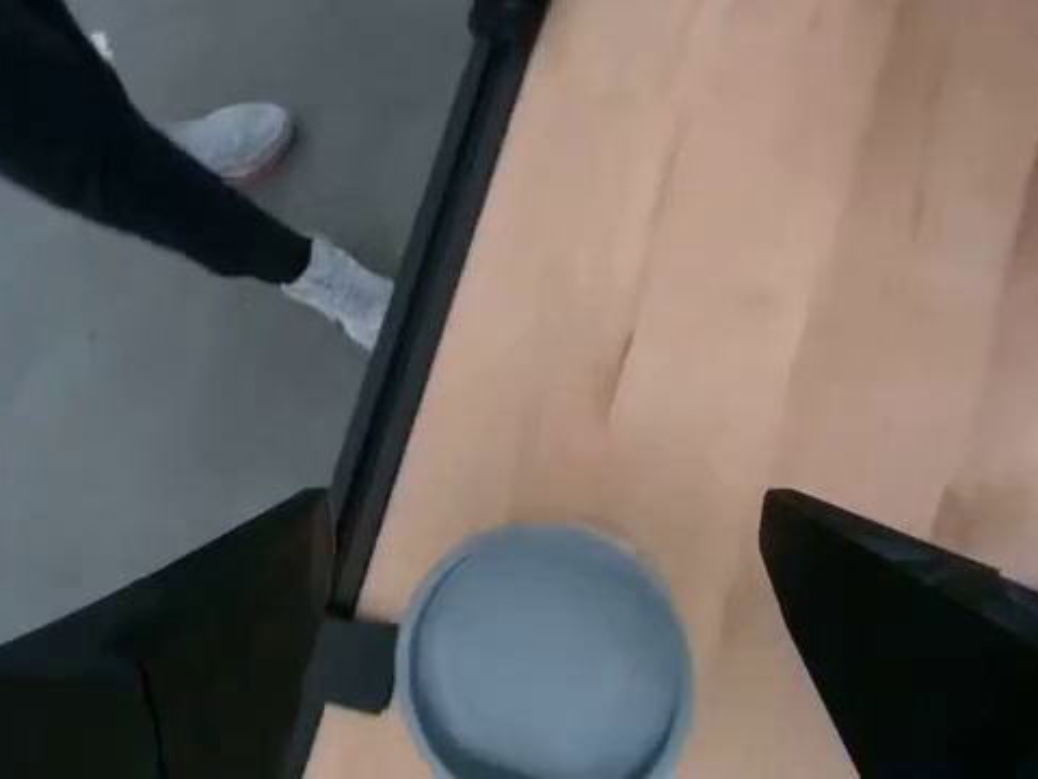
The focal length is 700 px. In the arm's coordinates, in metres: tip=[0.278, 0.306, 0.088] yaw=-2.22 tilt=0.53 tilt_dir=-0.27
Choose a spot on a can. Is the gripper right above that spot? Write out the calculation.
Can: pixel (548, 648)
Spot straight below the gripper: (599, 503)
Gap right in the picture ~ -0.008 m
Gap up in the picture ~ -0.030 m
Picture right, in the arm's axes = (cos(yaw), sin(yaw)) = (cos(-2.22), sin(-2.22)) = (-0.605, -0.797)
Picture up, in the arm's axes = (-sin(yaw), cos(yaw)) = (0.797, -0.605)
Move = gap right * picture right + gap up * picture up = -0.008 * (-0.605, -0.797) + (-0.030) * (0.797, -0.605) = (-0.019, 0.025) m
Target = tip + move = (0.278, 0.306) + (-0.019, 0.025) = (0.259, 0.331) m
Length of the move = sqrt((-0.019)**2 + 0.025**2) = 0.031 m
Lined up (within 0.02 m)? 0.031 >= 0.02, so no
